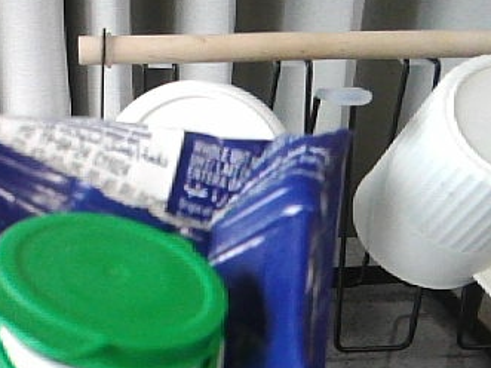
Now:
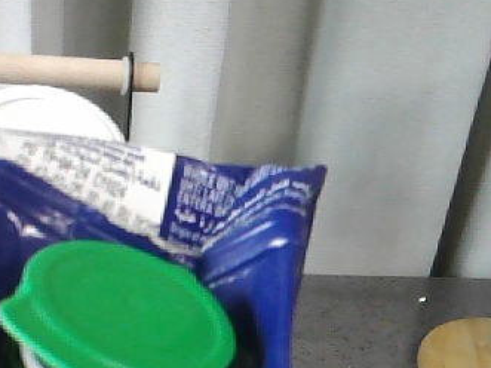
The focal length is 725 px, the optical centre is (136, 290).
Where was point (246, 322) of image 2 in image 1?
on the gripper
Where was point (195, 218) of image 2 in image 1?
moved
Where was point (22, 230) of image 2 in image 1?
moved
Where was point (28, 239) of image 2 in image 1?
moved
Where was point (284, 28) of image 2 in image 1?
out of view
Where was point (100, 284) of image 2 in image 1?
moved
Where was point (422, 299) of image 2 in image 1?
out of view
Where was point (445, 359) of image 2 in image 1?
out of view
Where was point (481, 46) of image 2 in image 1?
out of view
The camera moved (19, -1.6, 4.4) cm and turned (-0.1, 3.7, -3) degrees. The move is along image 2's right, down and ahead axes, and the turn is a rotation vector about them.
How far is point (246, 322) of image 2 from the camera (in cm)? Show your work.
Same point in image 1: it moves with the camera, so can't triangulate
Depth ~ 9.6 cm
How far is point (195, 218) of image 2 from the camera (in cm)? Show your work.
Same point in image 1: it moved, so can't triangulate
Depth ~ 10.6 cm
